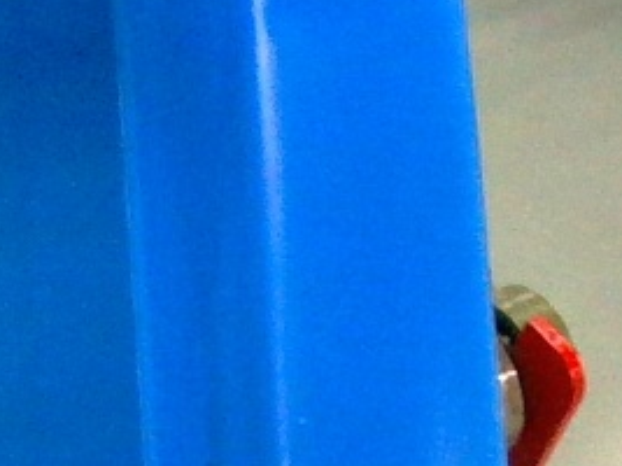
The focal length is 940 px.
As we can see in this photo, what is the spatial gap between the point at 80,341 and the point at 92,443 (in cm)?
2.4

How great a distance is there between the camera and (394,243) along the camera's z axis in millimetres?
64

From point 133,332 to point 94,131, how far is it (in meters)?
0.051

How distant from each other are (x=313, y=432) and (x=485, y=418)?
0.012 m

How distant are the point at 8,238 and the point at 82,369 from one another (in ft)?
0.120

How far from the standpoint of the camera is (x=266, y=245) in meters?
0.064

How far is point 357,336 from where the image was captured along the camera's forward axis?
0.204 ft

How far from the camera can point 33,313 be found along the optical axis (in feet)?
0.710

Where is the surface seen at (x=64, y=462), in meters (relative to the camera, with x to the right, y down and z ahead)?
(-0.057, 0.053, 0.208)

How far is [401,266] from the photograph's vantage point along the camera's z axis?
64mm

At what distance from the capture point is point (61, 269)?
0.724 ft

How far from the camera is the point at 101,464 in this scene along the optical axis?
209mm

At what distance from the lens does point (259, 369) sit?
6.5 centimetres

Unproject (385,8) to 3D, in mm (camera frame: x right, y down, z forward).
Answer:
(5, -16, 69)

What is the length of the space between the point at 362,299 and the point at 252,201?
11 mm

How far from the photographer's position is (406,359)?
6.2 centimetres

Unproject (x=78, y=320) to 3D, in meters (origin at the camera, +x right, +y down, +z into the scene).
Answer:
(-0.055, 0.021, 0.218)
